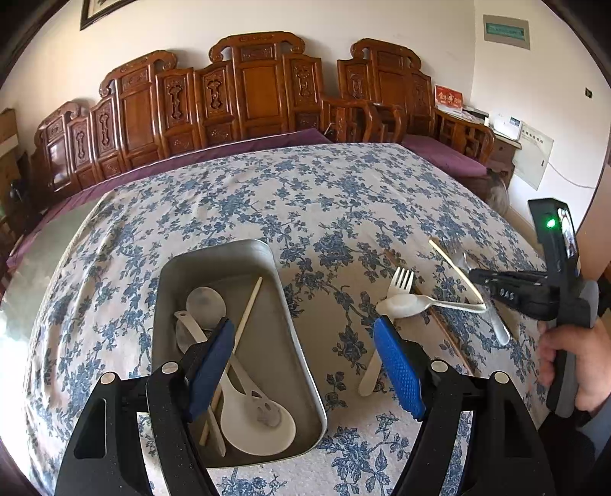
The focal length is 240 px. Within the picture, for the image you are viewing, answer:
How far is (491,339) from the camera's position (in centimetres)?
20.3

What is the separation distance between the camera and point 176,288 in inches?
9.19

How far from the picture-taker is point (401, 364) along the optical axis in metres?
0.082

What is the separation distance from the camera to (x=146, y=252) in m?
0.317

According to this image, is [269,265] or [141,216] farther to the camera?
[141,216]

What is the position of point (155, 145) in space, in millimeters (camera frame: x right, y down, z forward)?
(-825, -629, 991)

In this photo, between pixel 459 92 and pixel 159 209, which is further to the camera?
pixel 459 92

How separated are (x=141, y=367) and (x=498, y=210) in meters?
2.020

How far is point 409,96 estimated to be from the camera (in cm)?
115.1

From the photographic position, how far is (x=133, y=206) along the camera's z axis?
0.430m

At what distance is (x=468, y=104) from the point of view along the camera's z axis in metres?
1.281

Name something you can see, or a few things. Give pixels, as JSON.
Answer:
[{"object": "tray", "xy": [294, 343]}]

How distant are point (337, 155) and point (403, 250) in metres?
0.386

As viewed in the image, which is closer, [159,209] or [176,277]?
[176,277]

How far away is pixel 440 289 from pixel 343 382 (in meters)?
0.171

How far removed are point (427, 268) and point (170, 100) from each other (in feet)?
4.540

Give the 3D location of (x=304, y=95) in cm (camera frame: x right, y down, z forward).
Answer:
(-0.3, -90.7, 106.8)

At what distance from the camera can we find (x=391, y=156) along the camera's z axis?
599 mm
